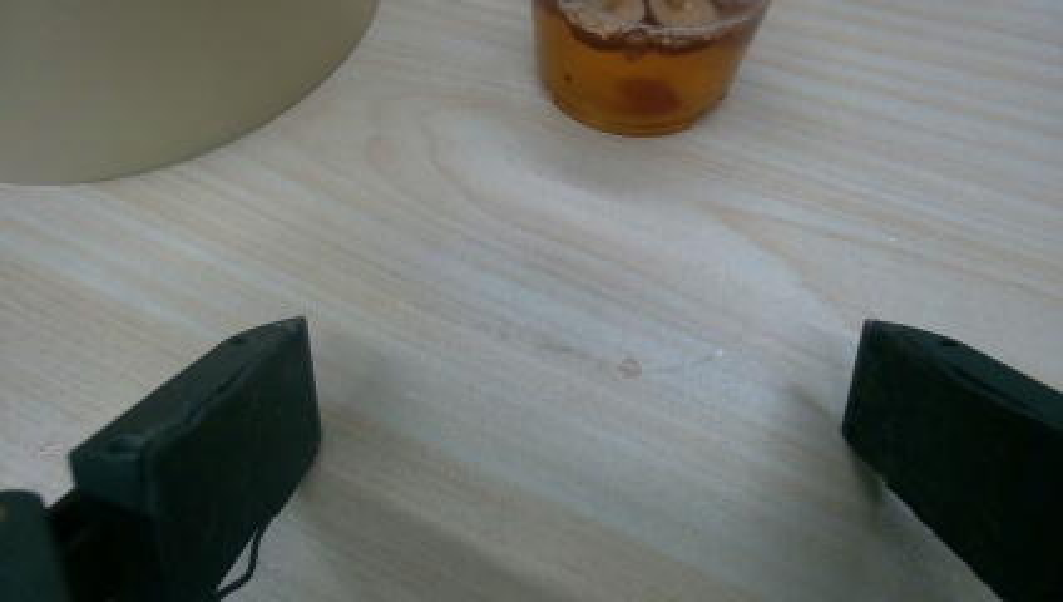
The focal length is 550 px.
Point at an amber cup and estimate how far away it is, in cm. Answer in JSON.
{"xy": [648, 58], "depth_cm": 10.7}
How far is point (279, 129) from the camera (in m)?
0.128
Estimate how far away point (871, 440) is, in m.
0.080
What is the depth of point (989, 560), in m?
0.063
